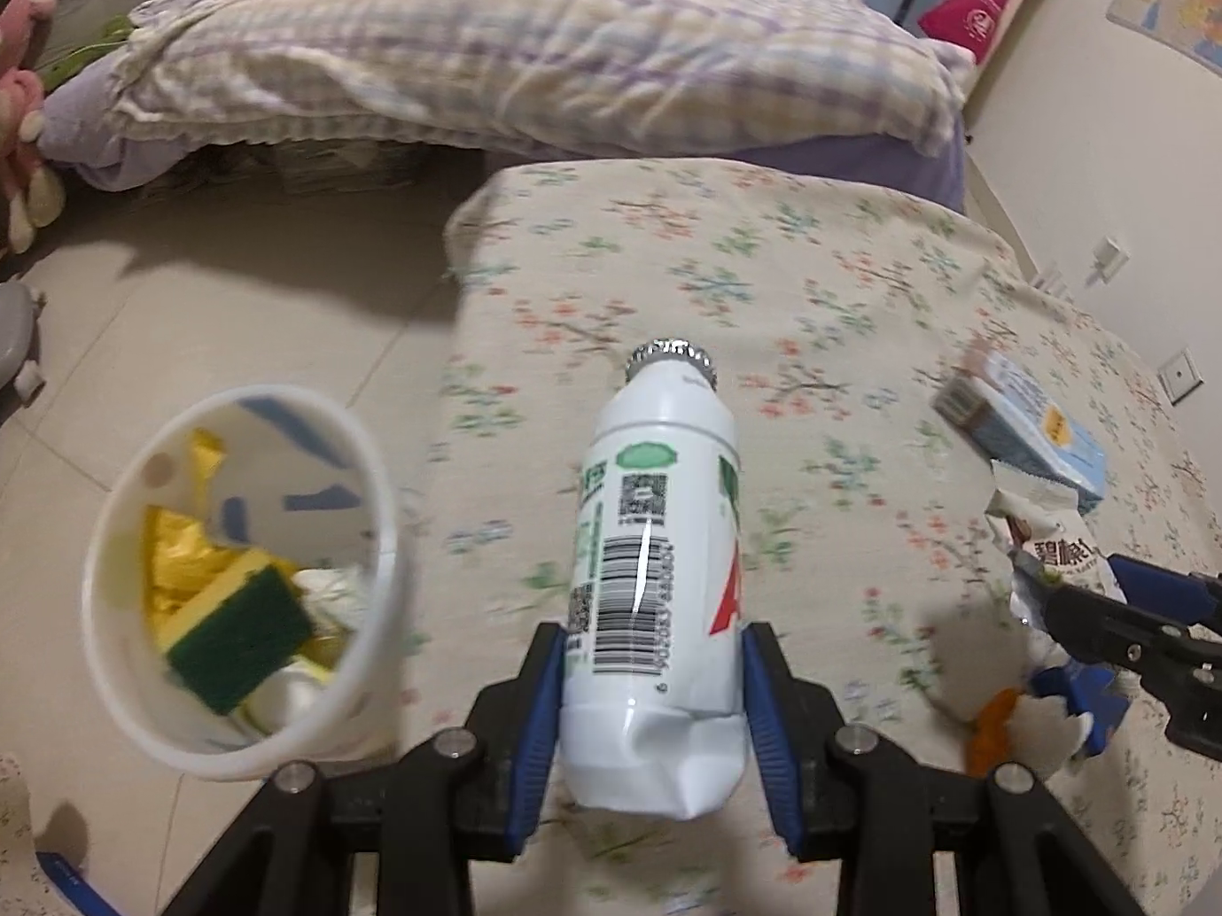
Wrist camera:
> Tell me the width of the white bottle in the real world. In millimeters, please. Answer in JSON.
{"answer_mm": 35}
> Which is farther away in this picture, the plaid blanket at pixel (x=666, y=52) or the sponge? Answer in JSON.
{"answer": "plaid blanket"}
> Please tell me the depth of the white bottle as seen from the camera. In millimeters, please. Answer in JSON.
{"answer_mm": 93}
